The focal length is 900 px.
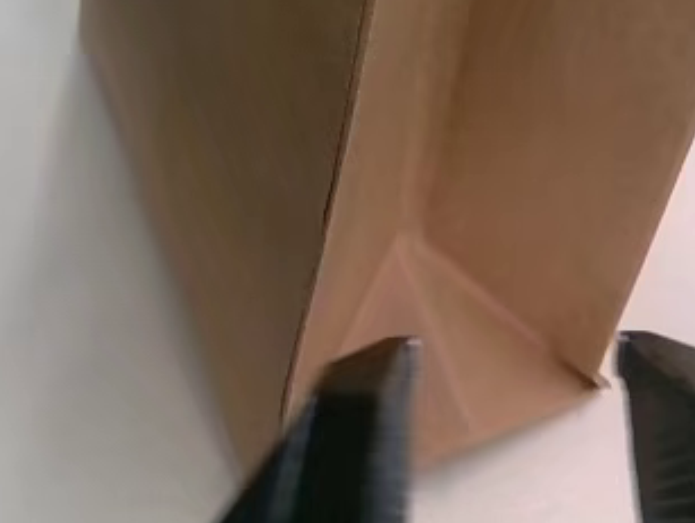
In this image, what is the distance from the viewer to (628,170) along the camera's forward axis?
0.604 feet

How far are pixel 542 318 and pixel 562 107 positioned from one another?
54mm

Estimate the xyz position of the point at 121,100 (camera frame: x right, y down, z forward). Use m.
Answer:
(-0.068, -0.049, 0.287)

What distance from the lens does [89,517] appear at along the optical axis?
0.208 meters

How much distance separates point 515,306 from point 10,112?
17.9 cm

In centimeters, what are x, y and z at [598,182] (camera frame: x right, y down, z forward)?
(5.5, -1.7, 19.0)

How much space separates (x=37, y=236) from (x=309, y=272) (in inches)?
5.32

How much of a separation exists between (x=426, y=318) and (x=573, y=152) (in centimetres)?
5.3

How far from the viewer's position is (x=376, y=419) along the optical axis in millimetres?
75

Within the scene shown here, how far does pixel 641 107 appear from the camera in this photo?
0.179 m

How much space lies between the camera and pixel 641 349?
0.090m

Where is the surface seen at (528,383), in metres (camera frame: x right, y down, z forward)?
(0.045, 0.030, 0.216)

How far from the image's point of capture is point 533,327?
221 mm

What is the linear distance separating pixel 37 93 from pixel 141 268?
0.291ft

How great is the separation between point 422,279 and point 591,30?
75 millimetres

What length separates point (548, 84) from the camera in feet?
0.638

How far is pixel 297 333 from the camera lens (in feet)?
0.517

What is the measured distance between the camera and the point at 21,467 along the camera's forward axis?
0.708ft
